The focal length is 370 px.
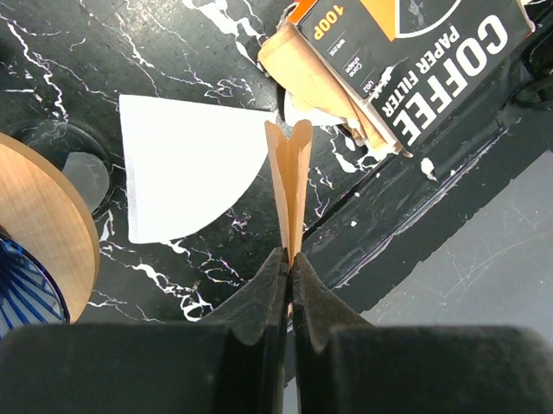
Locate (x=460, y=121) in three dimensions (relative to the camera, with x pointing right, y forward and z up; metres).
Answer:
(0.176, 0.349, 0.082)

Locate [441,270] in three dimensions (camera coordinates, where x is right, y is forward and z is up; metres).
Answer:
(0.184, 0.407, -0.071)

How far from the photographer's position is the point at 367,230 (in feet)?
1.218

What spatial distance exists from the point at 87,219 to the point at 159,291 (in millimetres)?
190

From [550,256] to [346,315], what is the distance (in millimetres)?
481

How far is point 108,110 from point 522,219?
430mm

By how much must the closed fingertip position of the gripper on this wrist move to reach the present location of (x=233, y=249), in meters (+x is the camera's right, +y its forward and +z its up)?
(-0.044, 0.198, -0.020)

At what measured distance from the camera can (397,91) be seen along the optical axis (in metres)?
0.265

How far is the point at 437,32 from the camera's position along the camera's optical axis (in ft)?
0.844

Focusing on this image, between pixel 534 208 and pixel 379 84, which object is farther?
pixel 534 208

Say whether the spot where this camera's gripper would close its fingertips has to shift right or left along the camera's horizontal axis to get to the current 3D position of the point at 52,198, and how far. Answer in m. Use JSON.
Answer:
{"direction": "left", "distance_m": 0.100}

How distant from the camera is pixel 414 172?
1.177 feet

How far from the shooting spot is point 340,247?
37.2 cm

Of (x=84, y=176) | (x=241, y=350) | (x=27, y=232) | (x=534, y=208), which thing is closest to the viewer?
(x=241, y=350)

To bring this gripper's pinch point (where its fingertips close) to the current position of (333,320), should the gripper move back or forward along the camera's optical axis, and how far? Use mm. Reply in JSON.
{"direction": "back", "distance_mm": 71}

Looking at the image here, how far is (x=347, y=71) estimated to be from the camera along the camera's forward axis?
9.93 inches

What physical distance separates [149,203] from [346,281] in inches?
8.17

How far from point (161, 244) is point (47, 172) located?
0.179m

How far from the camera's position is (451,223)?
15.20 inches

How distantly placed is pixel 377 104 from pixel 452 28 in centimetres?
7.7

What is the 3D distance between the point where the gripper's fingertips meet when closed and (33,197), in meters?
0.109

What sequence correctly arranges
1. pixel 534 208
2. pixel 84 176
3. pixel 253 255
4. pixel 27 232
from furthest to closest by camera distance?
1. pixel 534 208
2. pixel 253 255
3. pixel 84 176
4. pixel 27 232

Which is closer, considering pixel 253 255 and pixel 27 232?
pixel 27 232

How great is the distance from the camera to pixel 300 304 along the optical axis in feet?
0.288

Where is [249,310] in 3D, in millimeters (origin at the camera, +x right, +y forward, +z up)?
(-6, 83, -23)

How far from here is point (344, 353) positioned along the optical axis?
0.033 m

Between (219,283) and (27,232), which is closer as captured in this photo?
(27,232)
